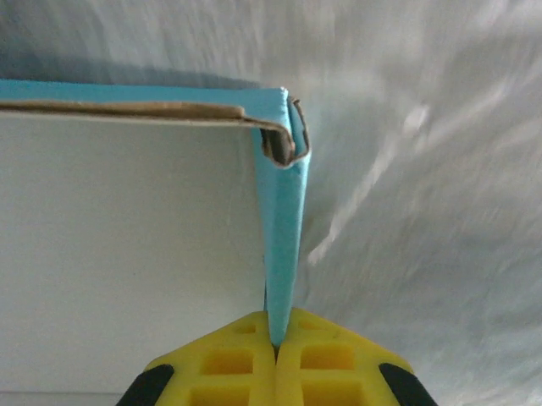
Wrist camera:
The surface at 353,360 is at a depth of 2.6 in.
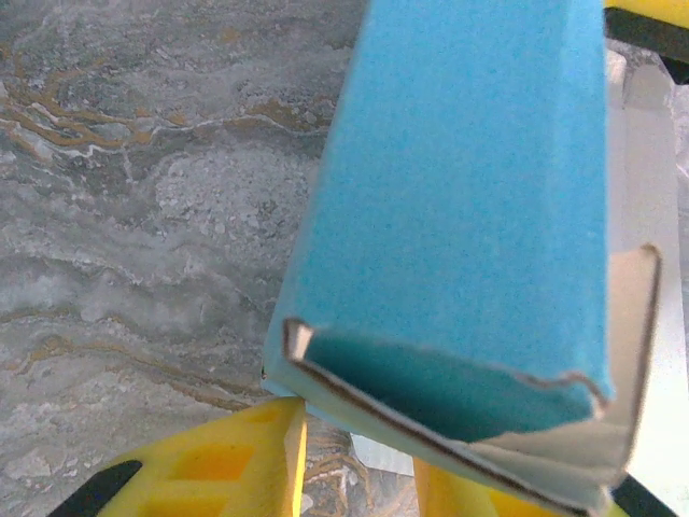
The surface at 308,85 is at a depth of 7.5 in.
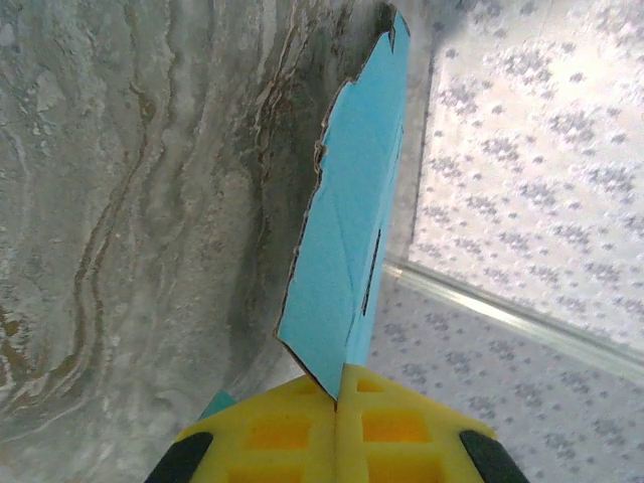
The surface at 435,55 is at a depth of 17.7 in.
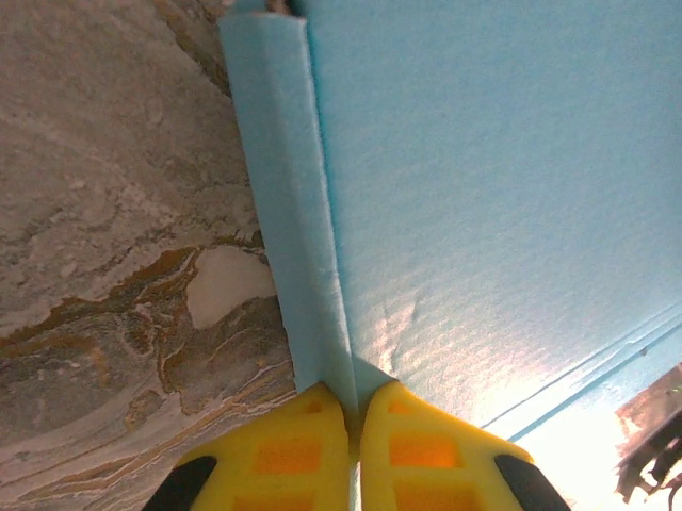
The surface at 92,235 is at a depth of 2.9 in.
